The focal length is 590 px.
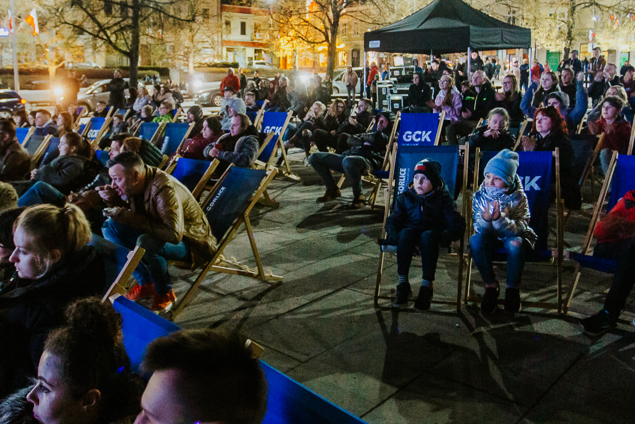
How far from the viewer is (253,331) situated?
150 inches

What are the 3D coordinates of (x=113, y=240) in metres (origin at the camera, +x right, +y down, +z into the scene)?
(-1.41, 0.19, 4.03)

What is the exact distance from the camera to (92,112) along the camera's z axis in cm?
1440

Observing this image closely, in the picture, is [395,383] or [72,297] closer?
[72,297]

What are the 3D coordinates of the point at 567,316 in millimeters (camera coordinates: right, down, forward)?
(1602, 657, 3996)

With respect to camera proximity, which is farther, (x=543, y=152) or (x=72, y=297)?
(x=543, y=152)

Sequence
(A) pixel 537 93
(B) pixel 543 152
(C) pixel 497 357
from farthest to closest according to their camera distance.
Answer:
(A) pixel 537 93 > (B) pixel 543 152 > (C) pixel 497 357

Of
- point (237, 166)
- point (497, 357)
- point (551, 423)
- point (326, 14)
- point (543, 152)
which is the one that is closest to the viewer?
point (551, 423)

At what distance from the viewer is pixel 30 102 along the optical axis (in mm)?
21786

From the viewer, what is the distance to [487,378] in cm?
322

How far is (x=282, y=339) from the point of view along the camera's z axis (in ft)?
12.1

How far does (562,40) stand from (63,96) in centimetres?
2648

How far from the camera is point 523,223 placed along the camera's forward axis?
4103 millimetres

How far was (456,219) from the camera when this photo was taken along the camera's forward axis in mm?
4134

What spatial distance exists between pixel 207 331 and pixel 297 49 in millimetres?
37478

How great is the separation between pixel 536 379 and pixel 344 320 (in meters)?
1.21

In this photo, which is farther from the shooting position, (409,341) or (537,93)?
(537,93)

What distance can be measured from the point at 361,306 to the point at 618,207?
1.82 m

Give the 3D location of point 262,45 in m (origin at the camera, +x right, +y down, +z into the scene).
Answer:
(-5.46, -16.46, 56.64)

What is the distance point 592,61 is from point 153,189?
16.2 m

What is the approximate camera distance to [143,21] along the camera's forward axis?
2044 cm

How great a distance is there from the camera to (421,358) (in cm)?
343

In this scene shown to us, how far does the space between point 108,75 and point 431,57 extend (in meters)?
25.8
